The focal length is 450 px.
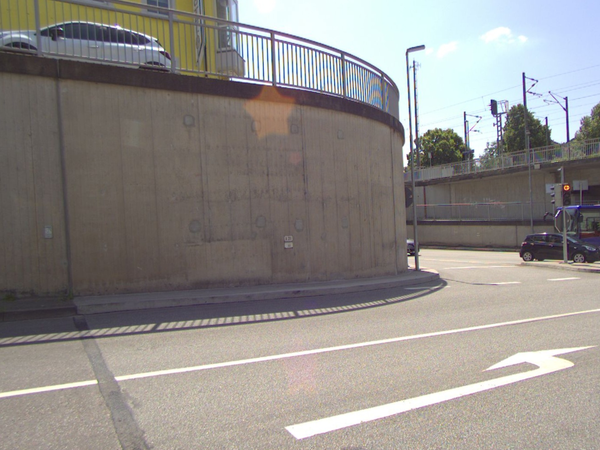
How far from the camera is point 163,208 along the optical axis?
9287mm

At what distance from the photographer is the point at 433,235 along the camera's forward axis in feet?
126

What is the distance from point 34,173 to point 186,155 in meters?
2.81

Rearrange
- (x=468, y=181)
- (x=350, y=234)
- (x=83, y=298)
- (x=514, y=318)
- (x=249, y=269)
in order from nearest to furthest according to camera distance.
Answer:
(x=514, y=318) → (x=83, y=298) → (x=249, y=269) → (x=350, y=234) → (x=468, y=181)

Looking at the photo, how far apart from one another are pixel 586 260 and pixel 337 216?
13624mm

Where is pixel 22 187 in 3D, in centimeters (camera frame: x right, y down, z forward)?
(-491, -65, 803)

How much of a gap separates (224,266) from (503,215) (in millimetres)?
29685

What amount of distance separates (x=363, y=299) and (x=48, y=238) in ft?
19.9

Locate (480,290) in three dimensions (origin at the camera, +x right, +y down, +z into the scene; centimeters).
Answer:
(426, 149, 1060)

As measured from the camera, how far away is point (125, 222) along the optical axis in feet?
29.2

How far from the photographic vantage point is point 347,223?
12.2 metres

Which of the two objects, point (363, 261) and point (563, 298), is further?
point (363, 261)

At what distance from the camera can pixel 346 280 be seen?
37.2 ft

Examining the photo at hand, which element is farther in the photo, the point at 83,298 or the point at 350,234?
the point at 350,234

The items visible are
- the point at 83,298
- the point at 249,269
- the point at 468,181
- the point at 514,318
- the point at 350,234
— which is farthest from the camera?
the point at 468,181

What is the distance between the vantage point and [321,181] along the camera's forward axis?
1155 cm

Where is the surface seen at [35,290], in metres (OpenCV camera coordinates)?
(-4.72, 1.13, 8.09)

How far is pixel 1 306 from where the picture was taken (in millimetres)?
7118

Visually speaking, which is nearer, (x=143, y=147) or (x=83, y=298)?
(x=83, y=298)

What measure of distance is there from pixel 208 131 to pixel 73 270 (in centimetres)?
382

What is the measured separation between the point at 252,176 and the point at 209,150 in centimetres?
113

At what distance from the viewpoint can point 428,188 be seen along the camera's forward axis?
136ft

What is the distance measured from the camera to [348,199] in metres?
12.2
